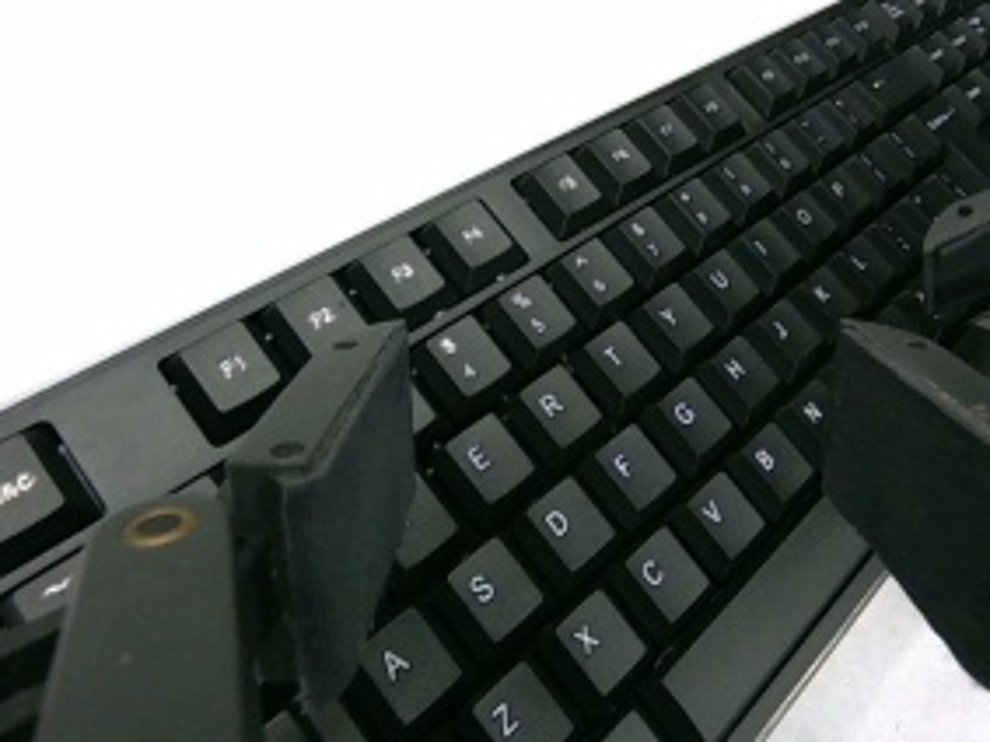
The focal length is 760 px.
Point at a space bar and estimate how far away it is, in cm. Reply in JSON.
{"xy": [715, 680], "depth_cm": 14.0}
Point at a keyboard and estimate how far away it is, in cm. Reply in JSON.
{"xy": [624, 285], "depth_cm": 17.2}
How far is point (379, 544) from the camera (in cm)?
9.3
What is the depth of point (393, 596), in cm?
13.1
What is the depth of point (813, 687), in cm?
16.5
